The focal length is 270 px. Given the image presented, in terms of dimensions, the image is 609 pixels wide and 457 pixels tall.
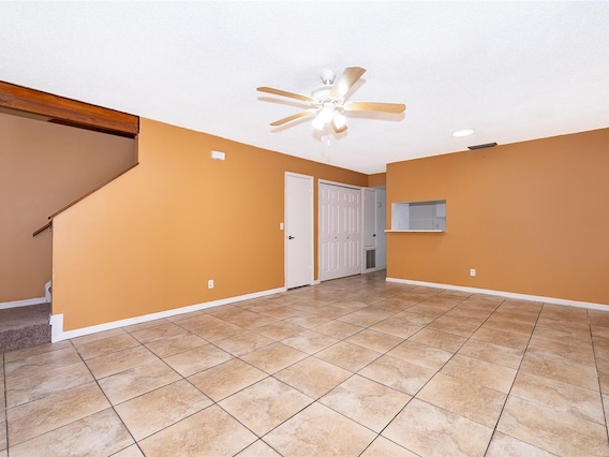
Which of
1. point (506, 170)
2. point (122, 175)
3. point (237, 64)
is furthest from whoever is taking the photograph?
point (506, 170)

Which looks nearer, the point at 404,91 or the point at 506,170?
the point at 404,91

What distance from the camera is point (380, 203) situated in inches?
294

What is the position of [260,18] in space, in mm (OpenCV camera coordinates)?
(-283, -1348, 1776)

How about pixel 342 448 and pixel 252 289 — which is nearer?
pixel 342 448

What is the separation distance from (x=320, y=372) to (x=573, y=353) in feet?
7.79

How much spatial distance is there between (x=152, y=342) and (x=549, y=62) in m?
4.42

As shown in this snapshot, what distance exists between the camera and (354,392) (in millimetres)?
1957

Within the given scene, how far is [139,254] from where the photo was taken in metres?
3.49

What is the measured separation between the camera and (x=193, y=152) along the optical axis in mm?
3946

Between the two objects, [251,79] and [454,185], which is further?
[454,185]

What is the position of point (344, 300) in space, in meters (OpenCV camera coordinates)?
(0.65, 1.16, 4.39)

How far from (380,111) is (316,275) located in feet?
12.9

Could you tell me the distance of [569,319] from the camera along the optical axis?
338 centimetres

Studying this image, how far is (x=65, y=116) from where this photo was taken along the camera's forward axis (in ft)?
9.85

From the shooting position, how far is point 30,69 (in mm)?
2435

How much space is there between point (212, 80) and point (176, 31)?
0.66 metres

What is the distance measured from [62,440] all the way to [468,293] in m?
5.30

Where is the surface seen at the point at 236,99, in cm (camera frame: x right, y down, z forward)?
(-72, -137, 294)

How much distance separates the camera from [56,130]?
3.77 meters

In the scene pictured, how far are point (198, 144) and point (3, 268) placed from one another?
2805mm

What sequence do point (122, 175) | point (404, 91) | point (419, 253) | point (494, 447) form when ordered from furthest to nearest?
point (419, 253), point (122, 175), point (404, 91), point (494, 447)

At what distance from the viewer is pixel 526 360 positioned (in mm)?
2362
